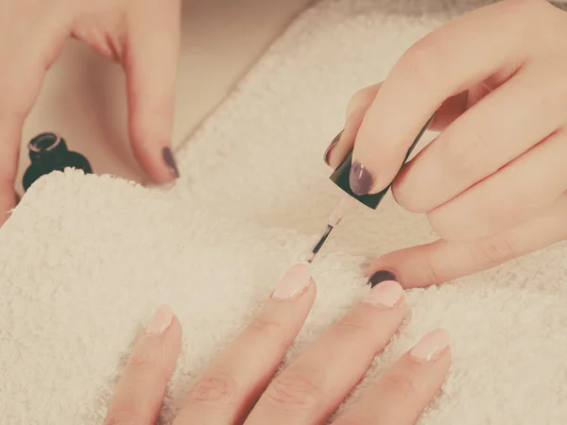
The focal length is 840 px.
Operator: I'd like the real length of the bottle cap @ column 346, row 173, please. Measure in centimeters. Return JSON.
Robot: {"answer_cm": 3.7}
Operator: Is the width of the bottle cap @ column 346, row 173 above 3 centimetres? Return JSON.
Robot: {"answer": false}
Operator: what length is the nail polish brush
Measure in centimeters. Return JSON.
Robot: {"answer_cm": 6.2}
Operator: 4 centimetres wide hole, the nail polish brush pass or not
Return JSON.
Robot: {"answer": true}
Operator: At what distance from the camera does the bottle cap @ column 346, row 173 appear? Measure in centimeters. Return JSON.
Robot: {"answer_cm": 26.5}
